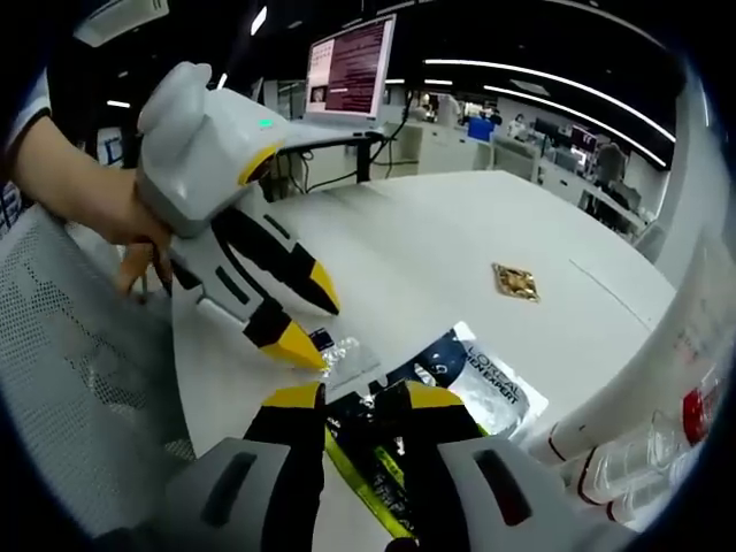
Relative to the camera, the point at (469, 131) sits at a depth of 211.5 centimetres.
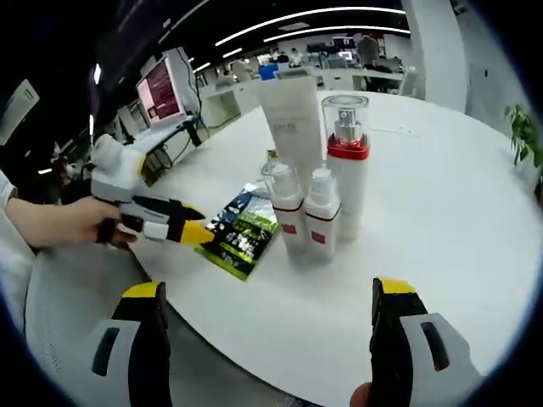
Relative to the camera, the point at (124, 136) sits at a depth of 107.7 centimetres.
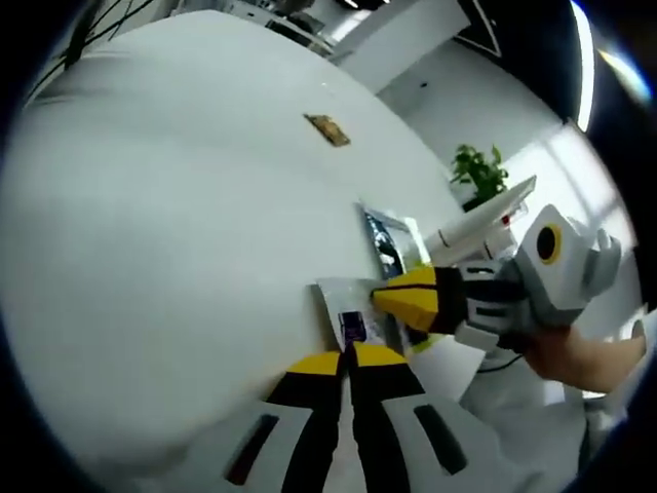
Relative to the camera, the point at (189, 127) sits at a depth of 12.0 centimetres.
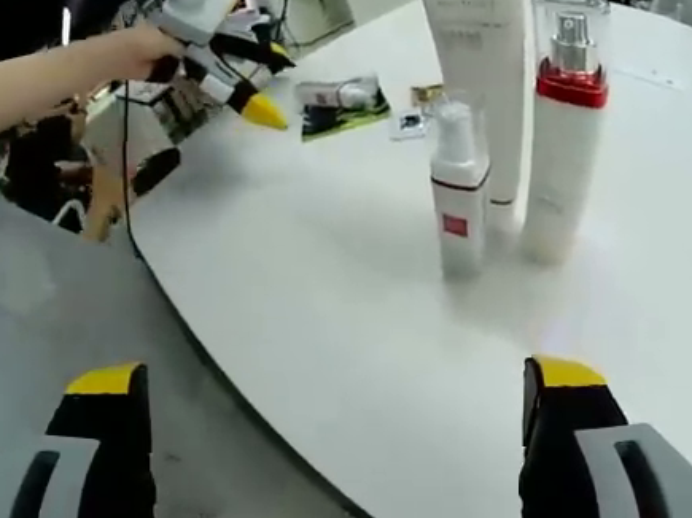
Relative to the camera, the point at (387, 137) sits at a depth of 35.0 centimetres.
